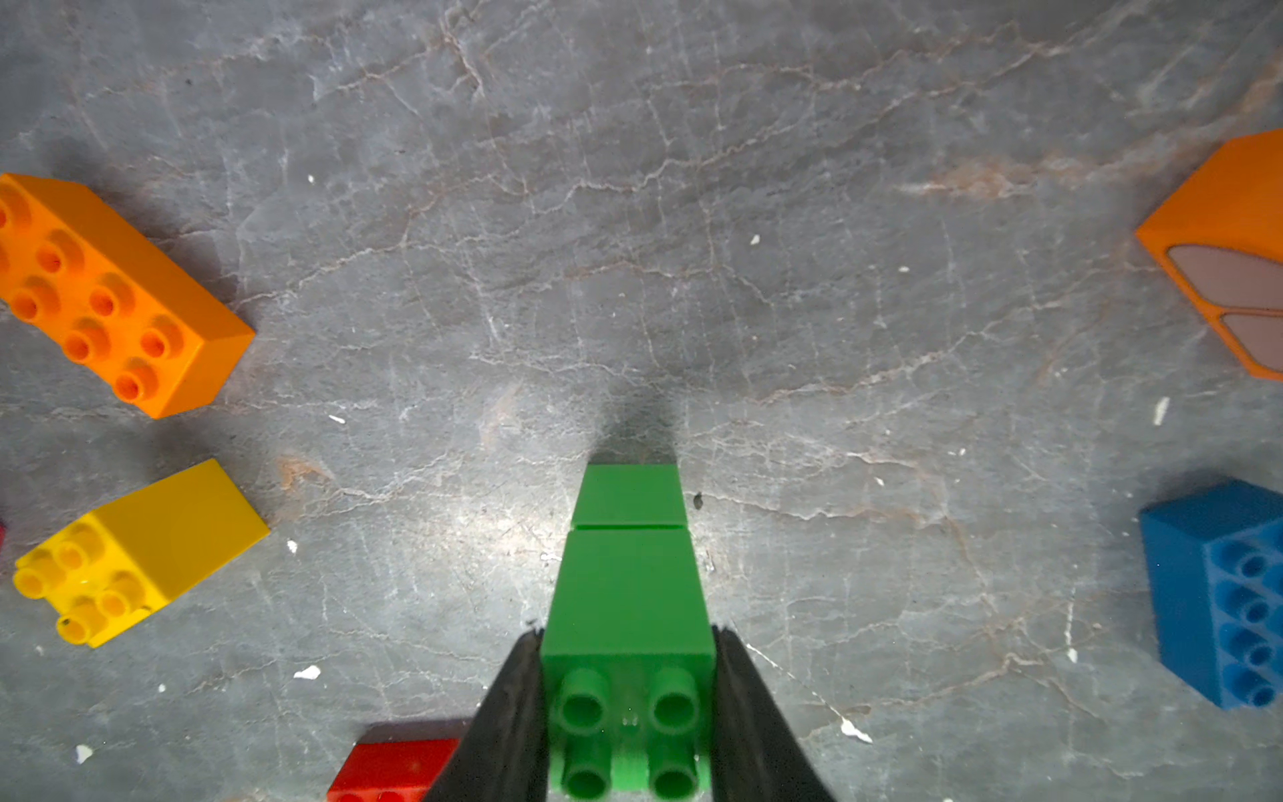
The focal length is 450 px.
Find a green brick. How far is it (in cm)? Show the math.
Pixel: (630, 653)
Opposite edges: (545, 632), (711, 632)
Size in the image = 711 - 545 = 166 px
True size ≈ 3.2 cm
Distance from the camera = focal length · true size / size in the image = 450 · 3.2 / 166 = 8.7 cm
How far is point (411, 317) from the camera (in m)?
0.146
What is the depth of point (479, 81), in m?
0.129
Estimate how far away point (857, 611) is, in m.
0.167
